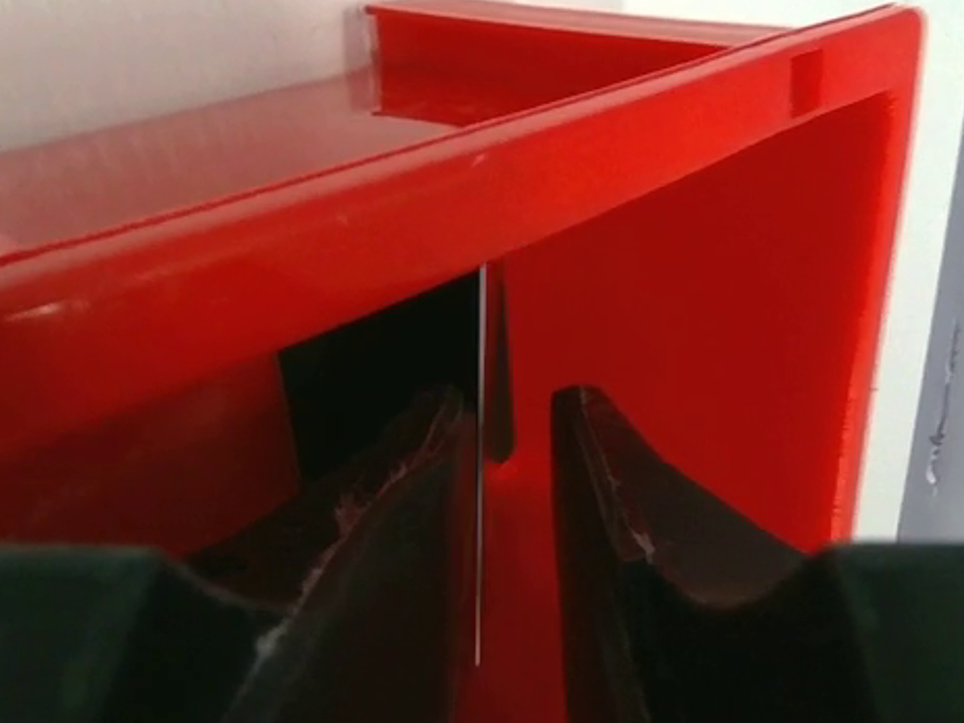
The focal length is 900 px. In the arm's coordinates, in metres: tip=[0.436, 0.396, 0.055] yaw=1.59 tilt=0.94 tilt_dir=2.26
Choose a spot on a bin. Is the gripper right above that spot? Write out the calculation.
Bin: at (653, 156)
Where the gripper would land: (384, 331)
Gap right in the picture ≈ -0.026 m (as if seen from straight overhead; perspective puts the point's pixel right of the landing spot)
Gap up in the picture ≈ 0.050 m
Picture right, in the arm's axes = (cos(yaw), sin(yaw)) = (cos(1.59), sin(1.59)) = (-0.019, 1.000)
Picture up, in the arm's axes = (-sin(yaw), cos(yaw)) = (-1.000, -0.019)
Move = gap right · picture right + gap up · picture up = -0.026 · (-0.019, 1.000) + 0.050 · (-1.000, -0.019) = (-0.050, -0.027) m
New position = tip + move = (0.436, 0.396) + (-0.050, -0.027) = (0.386, 0.369) m
Distance to move = √((-0.050)² + (-0.027)²) = 0.057 m
Lined up (within 0.02 m)? 0.057 ≥ 0.02, so no
